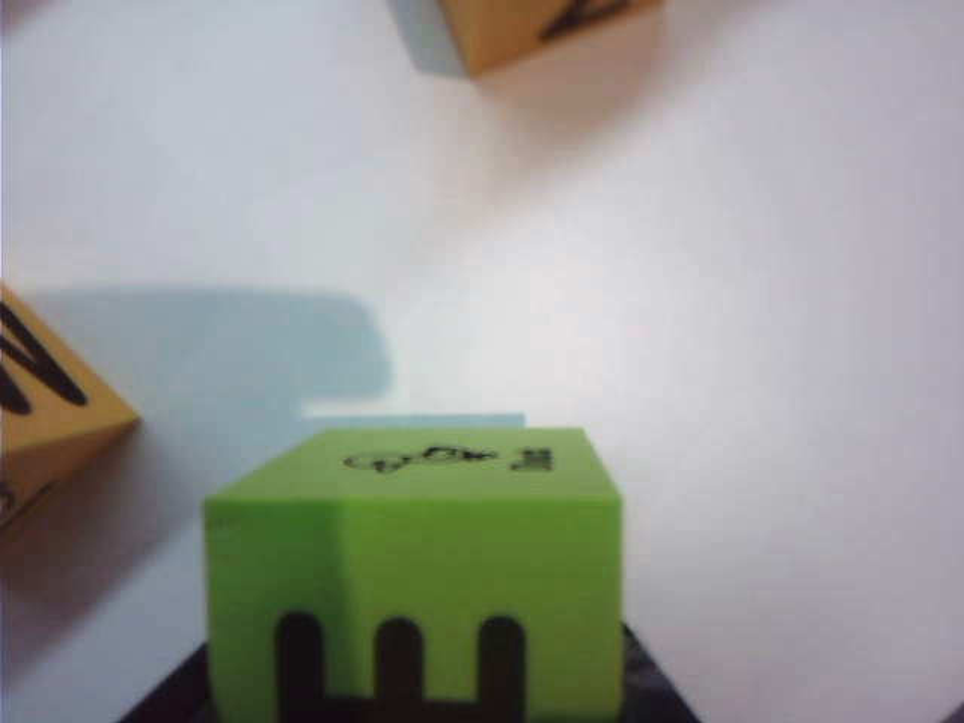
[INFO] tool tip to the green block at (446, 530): 2.2 cm
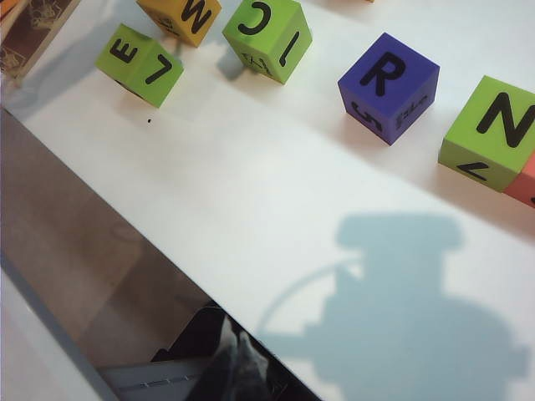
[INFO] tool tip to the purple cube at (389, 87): 23.0 cm
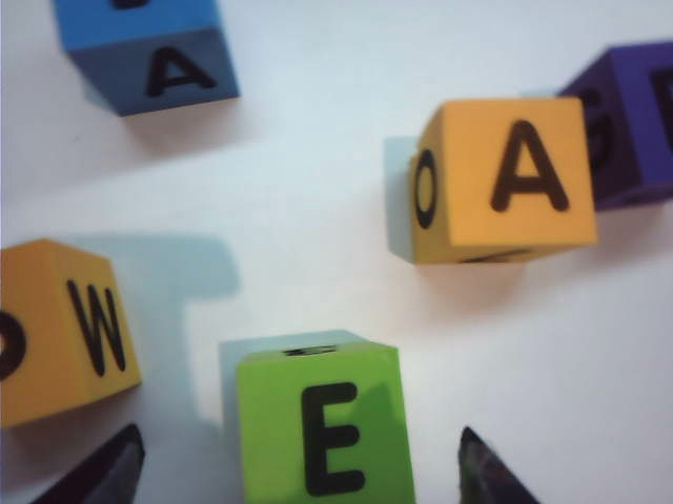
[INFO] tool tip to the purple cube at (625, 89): 15.9 cm
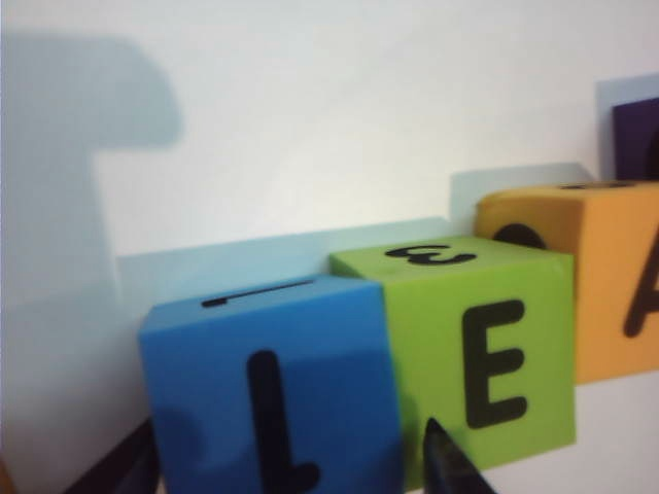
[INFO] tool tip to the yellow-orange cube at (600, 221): 8.8 cm
